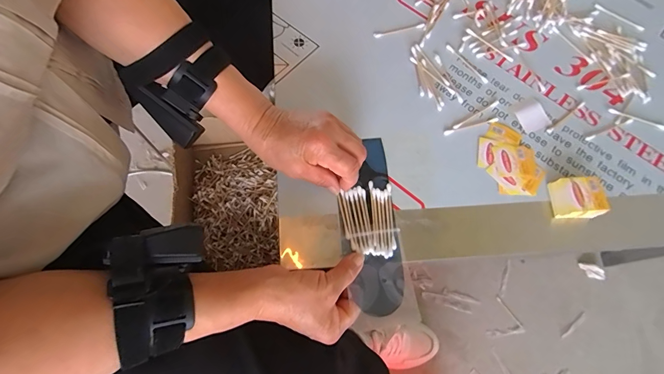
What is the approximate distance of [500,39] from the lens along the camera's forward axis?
47.9cm

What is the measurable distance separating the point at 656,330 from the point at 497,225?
74.5cm

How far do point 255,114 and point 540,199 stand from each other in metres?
0.328

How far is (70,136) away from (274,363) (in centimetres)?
25.3

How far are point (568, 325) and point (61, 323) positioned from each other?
93.0 centimetres

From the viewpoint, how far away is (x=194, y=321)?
0.273 meters

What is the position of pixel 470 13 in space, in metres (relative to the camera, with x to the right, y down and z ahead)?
(0.193, -0.243, 0.497)

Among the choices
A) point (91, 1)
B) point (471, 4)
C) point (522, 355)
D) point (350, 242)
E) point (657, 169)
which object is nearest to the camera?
point (91, 1)

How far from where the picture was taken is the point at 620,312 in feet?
2.661

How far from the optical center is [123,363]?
25.3cm

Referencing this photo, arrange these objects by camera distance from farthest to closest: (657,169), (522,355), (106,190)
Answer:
(522,355)
(657,169)
(106,190)

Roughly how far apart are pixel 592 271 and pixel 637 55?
54.5 centimetres

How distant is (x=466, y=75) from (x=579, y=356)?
27.75 inches

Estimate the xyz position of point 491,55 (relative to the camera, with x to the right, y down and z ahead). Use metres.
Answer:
(0.213, -0.176, 0.475)

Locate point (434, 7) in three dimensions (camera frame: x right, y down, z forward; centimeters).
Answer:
(14.4, -25.1, 49.6)

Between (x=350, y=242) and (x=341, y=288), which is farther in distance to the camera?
(x=350, y=242)

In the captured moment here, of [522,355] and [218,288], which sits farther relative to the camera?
[522,355]

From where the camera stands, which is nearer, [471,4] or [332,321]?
[332,321]

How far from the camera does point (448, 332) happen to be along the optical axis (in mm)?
782

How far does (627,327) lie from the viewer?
0.798 meters

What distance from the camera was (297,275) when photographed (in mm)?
312

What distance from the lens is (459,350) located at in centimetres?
77.1

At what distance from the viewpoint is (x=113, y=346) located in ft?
0.799
